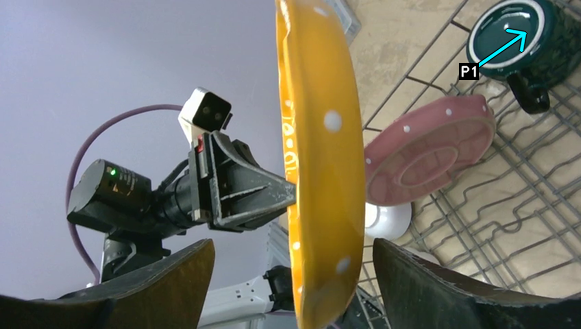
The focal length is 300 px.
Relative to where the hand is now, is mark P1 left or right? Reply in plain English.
Confirmed: right.
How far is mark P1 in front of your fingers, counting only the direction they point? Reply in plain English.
217 mm more.
